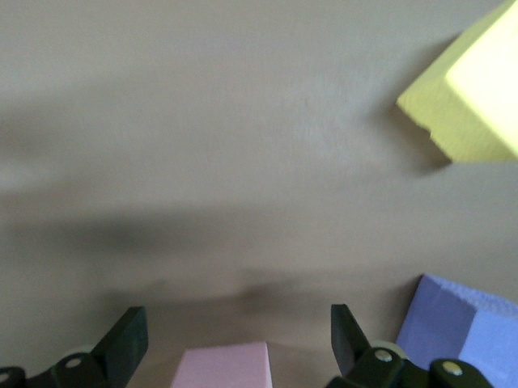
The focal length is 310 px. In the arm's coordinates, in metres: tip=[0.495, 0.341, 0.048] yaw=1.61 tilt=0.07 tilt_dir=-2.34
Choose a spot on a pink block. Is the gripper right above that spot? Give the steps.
Pink block: at (236, 365)
Going straight down, the gripper lands at: (248, 275)
Gap right in the image ≈ -0.007 m
Gap up in the image ≈ -0.054 m
Image right, in the arm's axes = (cos(yaw), sin(yaw)) = (cos(1.61), sin(1.61)) = (-0.039, 0.999)
Image up, in the arm's axes = (-sin(yaw), cos(yaw)) = (-0.999, -0.039)
Move = gap right × image right + gap up × image up = -0.007 × (-0.039, 0.999) + (-0.054) × (-0.999, -0.039) = (0.054, -0.005) m
Goal = tip + move = (0.495, 0.341) + (0.054, -0.005) = (0.549, 0.336) m
Distance to move = √(0.054² + (-0.005)²) = 0.054 m
Lined up (within 0.02 m)? 0.054 ≥ 0.02, so no
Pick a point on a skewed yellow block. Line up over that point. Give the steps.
Skewed yellow block: at (463, 99)
Going straight down, the gripper lands at: (248, 275)
Gap right in the image ≈ 0.114 m
Gap up in the image ≈ 0.106 m
Image right, in the arm's axes = (cos(yaw), sin(yaw)) = (cos(1.61), sin(1.61)) = (-0.039, 0.999)
Image up, in the arm's axes = (-sin(yaw), cos(yaw)) = (-0.999, -0.039)
Move = gap right × image right + gap up × image up = 0.114 × (-0.039, 0.999) + 0.106 × (-0.999, -0.039) = (-0.110, 0.110) m
Goal = tip + move = (0.495, 0.341) + (-0.110, 0.110) = (0.385, 0.451) m
Distance to move = √((-0.110)² + 0.110²) = 0.156 m
Lined up before the move (within 0.02 m)? 0.156 ≥ 0.02, so no
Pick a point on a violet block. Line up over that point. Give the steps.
Violet block: at (457, 321)
Going straight down, the gripper lands at: (248, 275)
Gap right in the image ≈ 0.118 m
Gap up in the image ≈ -0.012 m
Image right, in the arm's axes = (cos(yaw), sin(yaw)) = (cos(1.61), sin(1.61)) = (-0.039, 0.999)
Image up, in the arm's axes = (-sin(yaw), cos(yaw)) = (-0.999, -0.039)
Move = gap right × image right + gap up × image up = 0.118 × (-0.039, 0.999) + (-0.012) × (-0.999, -0.039) = (0.007, 0.118) m
Goal = tip + move = (0.495, 0.341) + (0.007, 0.118) = (0.502, 0.459) m
Distance to move = √(0.007² + 0.118²) = 0.118 m
Lined up before the move (within 0.02 m)? 0.118 ≥ 0.02, so no
